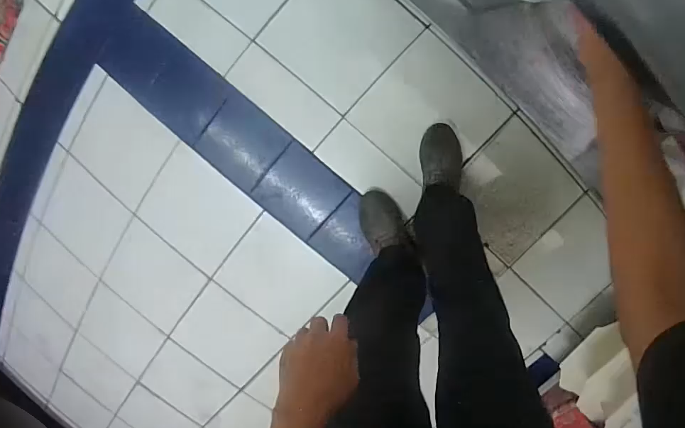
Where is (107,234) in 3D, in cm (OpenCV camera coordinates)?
(-73.3, 5.4, 122.0)

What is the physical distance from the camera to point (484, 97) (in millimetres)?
1005

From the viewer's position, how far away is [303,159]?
1086 mm

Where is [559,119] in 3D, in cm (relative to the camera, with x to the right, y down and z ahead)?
(48.0, -21.7, 87.8)

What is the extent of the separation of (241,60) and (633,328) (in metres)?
1.002

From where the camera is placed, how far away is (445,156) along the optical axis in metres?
1.052

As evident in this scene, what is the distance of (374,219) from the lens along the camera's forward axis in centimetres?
110.8

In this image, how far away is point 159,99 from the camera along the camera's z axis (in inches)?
42.29

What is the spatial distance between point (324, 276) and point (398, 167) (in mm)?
358

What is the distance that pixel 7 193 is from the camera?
3.936ft

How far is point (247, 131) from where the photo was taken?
1075 mm

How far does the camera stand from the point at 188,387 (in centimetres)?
142.2

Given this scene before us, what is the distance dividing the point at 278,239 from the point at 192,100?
438 millimetres

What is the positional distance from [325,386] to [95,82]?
110.7cm

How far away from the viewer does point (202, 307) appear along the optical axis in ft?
4.190

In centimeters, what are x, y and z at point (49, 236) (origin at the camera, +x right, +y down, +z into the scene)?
(-101.0, 6.2, 125.5)
